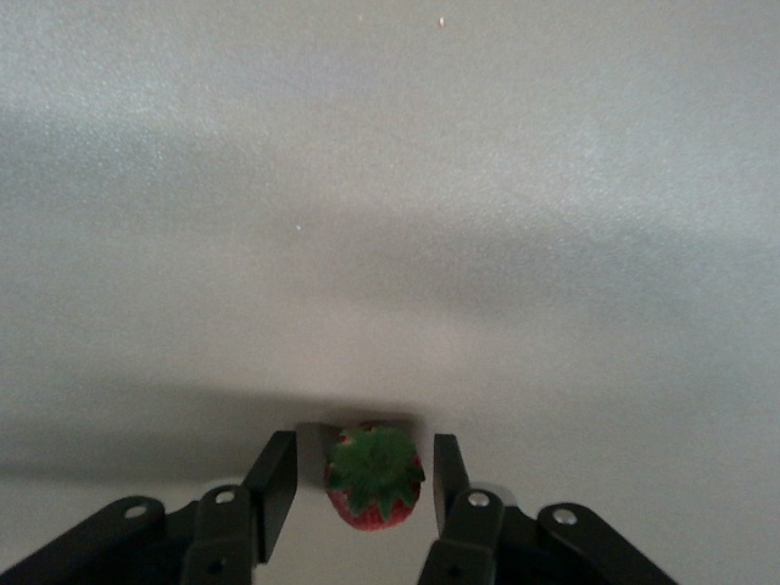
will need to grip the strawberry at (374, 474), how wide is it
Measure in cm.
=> Something like 3.1 cm.
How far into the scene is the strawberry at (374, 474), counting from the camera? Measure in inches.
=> The strawberry at (374, 474) sits about 5.7 in away.
